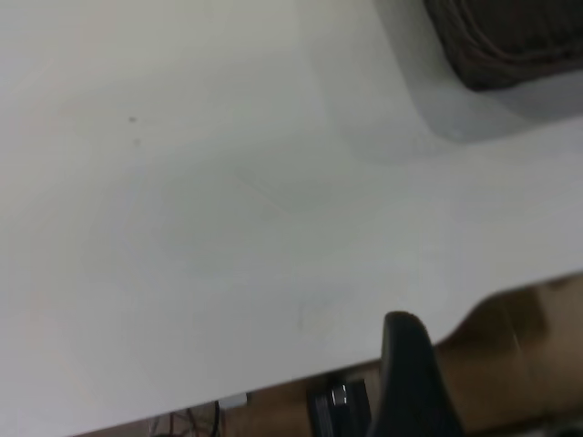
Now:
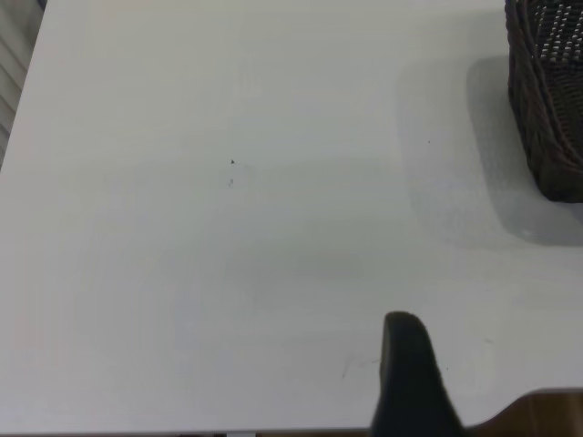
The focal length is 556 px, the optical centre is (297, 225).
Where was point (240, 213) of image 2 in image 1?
[154, 176]
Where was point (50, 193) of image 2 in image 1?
out of view
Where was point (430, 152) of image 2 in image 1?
[341, 63]
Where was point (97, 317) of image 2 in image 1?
[29, 324]
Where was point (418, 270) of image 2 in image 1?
[353, 197]
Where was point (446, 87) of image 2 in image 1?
out of view
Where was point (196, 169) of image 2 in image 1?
[91, 137]
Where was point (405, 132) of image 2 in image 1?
[311, 45]
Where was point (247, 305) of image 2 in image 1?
[185, 274]
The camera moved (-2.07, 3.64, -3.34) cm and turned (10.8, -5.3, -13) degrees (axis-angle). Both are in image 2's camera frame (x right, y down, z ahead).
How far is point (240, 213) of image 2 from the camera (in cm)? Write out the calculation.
In image 1: (154, 176)
Lens distortion: small
Corrected for the turn = (154, 176) rotated by (-10.8, 5.3, 13) degrees = (210, 256)
Disparity in y = 256 - 213 = 43 px
Pixels from centre = 256 - 225 = 31 px
Depth = (focal length × move down - pixels from centre × move ahead) / disparity = (556 × 3.64 - 31 × (-3.34)) / 43 = (2023.84 - (-103.54)) / 43 = 2127.38 / 43 = 49.5 cm
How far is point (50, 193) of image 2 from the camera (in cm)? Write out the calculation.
In image 1: out of view, so can't triangulate
Estimated depth ≈ 51.4 cm
